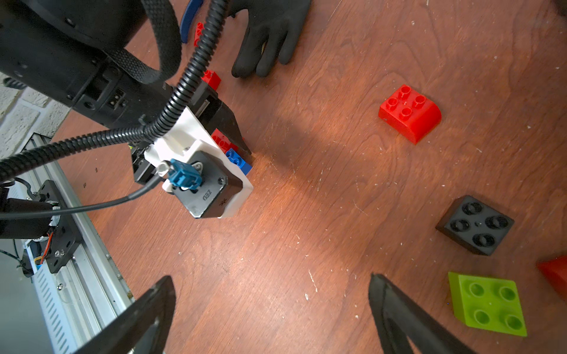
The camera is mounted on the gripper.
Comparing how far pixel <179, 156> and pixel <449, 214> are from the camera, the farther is pixel <449, 214>.
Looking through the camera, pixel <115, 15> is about one hundred two millimetres away.
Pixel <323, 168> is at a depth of two hundred twenty-five millimetres.
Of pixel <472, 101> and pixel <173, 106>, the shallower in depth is pixel <173, 106>.
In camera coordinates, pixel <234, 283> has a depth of two hundred twenty-nine millimetres.
